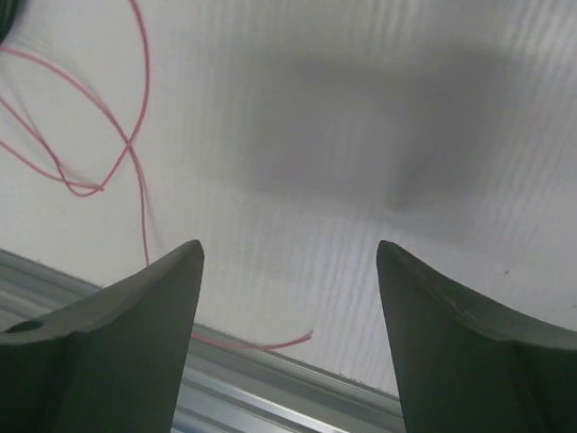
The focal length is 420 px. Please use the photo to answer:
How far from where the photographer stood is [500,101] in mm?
131

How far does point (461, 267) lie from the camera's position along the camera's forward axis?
0.532 ft

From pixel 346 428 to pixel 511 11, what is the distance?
21.4cm

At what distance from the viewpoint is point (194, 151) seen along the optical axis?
0.177 metres

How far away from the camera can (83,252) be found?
0.231 meters

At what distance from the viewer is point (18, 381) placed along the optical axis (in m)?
0.053

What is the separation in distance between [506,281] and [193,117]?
13.9cm

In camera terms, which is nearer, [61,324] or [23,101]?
[61,324]

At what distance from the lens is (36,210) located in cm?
22.8

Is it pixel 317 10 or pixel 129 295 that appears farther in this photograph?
pixel 317 10

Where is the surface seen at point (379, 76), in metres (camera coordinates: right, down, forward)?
(0.031, -0.047, 0.139)

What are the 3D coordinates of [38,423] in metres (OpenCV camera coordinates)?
(-0.037, 0.030, 0.061)

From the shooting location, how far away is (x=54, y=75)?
18.1 centimetres

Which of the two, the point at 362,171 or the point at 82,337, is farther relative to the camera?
the point at 362,171

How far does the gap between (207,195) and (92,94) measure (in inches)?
2.61

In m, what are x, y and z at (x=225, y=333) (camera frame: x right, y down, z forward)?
(-0.034, 0.063, 0.226)

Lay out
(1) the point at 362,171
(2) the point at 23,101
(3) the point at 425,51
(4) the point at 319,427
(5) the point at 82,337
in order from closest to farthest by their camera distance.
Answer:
1. (5) the point at 82,337
2. (3) the point at 425,51
3. (1) the point at 362,171
4. (2) the point at 23,101
5. (4) the point at 319,427

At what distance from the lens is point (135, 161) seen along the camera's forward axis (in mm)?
189

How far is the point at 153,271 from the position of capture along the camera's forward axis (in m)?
0.113

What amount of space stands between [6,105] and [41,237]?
0.076m

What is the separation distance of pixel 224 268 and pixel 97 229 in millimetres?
74

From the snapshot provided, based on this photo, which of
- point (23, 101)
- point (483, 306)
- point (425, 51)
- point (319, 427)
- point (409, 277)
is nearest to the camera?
point (483, 306)

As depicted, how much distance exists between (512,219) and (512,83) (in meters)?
0.048
